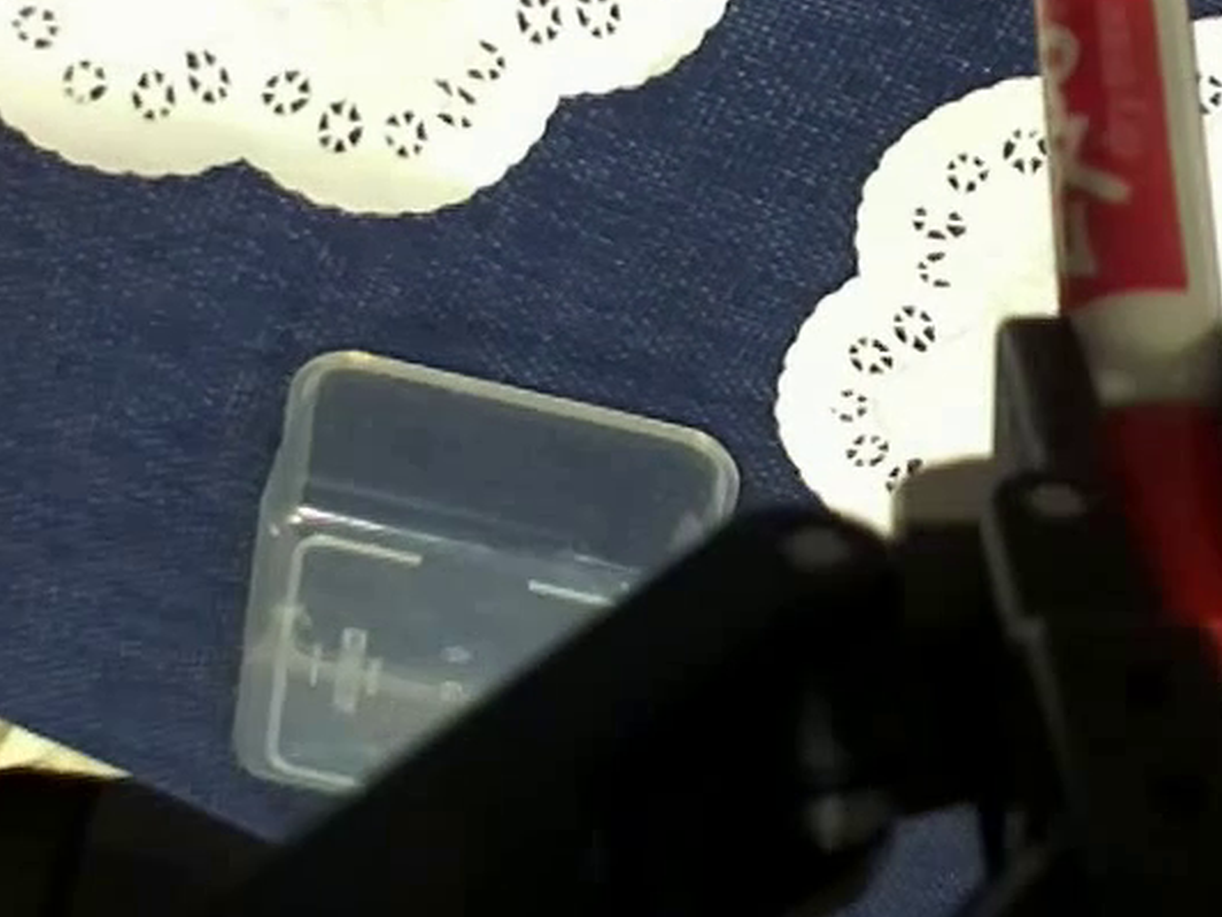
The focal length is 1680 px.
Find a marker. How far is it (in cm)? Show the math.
Location: (1133, 237)
Edge pixels: (1053, 199), (1206, 182)
Apparent size = √((1206 - 1053)² + (199 - 182)²) = 154 px
Physical size ≈ 1.6 cm
Depth = focal length × physical size / apparent size = 1680 × 1.6 / 154 = 17.5 cm
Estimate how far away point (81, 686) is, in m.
0.551
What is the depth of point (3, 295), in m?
0.471
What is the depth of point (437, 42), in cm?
42.5
